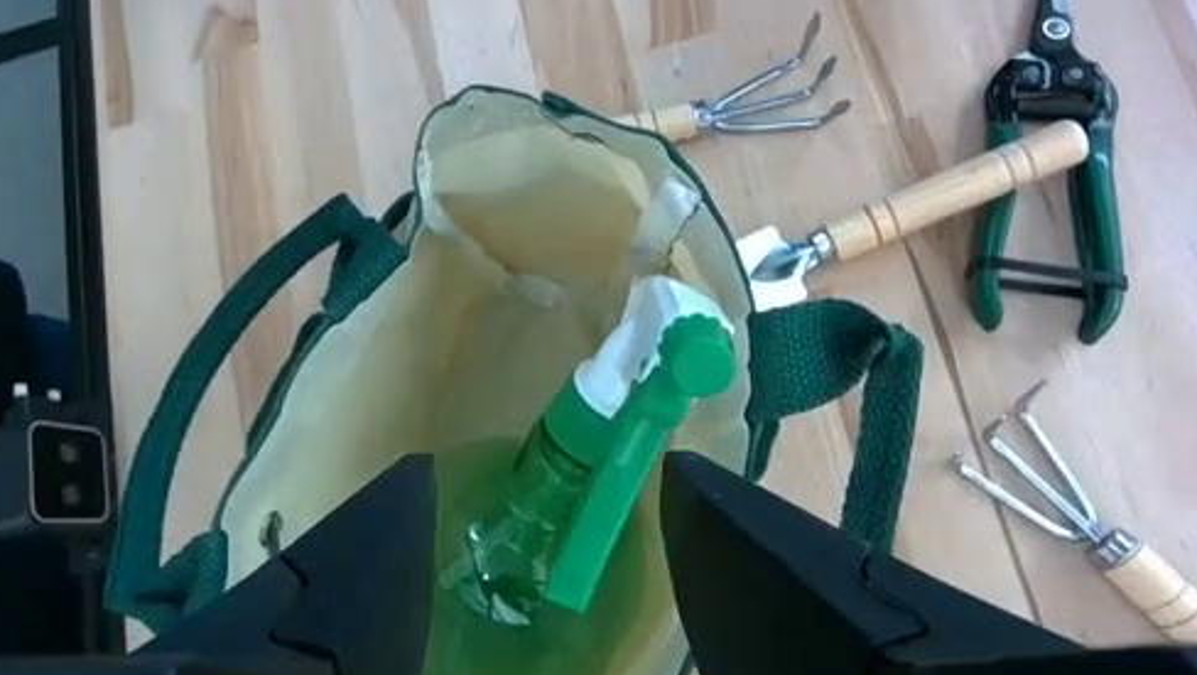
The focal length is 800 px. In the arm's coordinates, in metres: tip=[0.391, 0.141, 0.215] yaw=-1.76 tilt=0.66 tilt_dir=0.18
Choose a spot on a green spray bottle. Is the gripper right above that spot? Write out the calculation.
Green spray bottle: at (604, 474)
Spot straight below the gripper: (625, 520)
Offset right in the picture ≈ -0.004 m
Offset up in the picture ≈ 0.010 m
Picture right, in the arm's axes = (cos(yaw), sin(yaw)) = (cos(-1.76), sin(-1.76)) = (-0.188, -0.982)
Picture up, in the arm's axes = (-sin(yaw), cos(yaw)) = (0.982, -0.188)
Move = offset right · picture right + offset up · picture up = -0.004 · (-0.188, -0.982) + 0.010 · (0.982, -0.188) = (0.011, 0.002) m
Target = tip + move = (0.391, 0.141) + (0.011, 0.002) = (0.402, 0.143) m
Distance to move = √(0.011² + 0.002²) = 0.011 m
Lined up (within 0.02 m)? 0.011 < 0.02, so yes
